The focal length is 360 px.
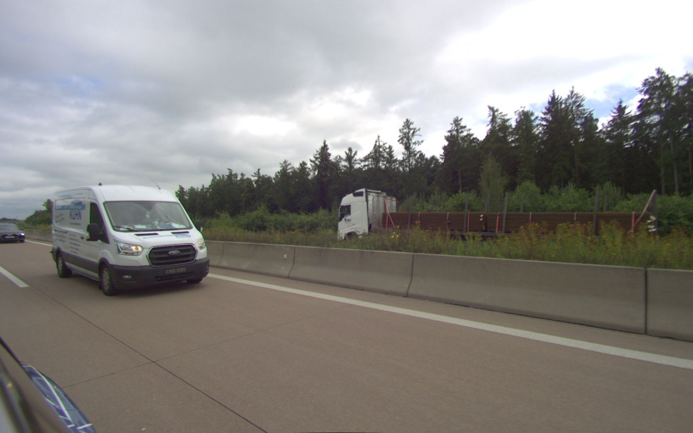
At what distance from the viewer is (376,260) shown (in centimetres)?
758

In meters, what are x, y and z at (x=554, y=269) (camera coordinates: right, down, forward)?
(3.22, 0.79, 5.42)

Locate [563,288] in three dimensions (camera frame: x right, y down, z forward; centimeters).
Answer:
(328, 105, 530)

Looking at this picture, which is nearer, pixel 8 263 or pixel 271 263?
pixel 271 263

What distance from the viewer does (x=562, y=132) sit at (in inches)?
2562

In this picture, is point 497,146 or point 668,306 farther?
point 497,146

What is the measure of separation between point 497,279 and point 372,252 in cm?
261

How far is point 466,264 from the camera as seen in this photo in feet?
20.6

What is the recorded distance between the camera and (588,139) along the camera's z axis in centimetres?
6512

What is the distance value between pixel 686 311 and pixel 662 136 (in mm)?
68665

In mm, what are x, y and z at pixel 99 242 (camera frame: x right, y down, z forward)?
(-6645, 734, 9920)

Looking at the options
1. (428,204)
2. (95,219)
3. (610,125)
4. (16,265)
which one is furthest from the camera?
(610,125)

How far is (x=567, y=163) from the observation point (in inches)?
2485

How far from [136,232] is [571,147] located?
73.7 meters

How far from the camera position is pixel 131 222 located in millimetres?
11324

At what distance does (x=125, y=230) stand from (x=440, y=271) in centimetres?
915

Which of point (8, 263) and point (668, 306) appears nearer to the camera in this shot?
point (668, 306)

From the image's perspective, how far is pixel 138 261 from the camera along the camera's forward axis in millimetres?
10310

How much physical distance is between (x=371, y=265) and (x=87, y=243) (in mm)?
7730

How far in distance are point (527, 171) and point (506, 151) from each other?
7540 millimetres

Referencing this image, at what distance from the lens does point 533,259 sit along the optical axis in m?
6.17

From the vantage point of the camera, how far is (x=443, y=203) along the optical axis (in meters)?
18.7

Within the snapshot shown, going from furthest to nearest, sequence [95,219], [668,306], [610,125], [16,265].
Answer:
[610,125] → [16,265] → [95,219] → [668,306]
